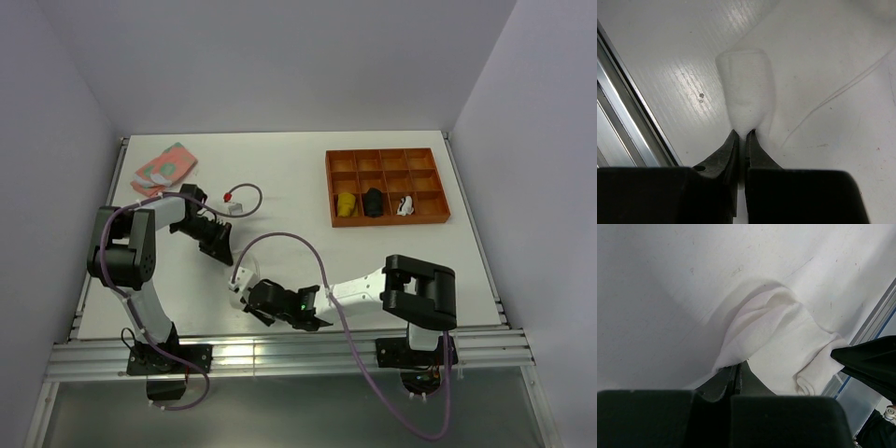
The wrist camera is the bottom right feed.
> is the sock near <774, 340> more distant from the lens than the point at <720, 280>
Yes.
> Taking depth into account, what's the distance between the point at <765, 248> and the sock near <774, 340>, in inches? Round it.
Roughly 3 in.
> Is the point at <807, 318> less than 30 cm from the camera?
Yes.
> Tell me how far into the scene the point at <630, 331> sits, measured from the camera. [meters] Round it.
Roughly 0.10 m.
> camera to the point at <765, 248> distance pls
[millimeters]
Roughly 129 mm.
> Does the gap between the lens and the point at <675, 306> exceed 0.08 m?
Yes.
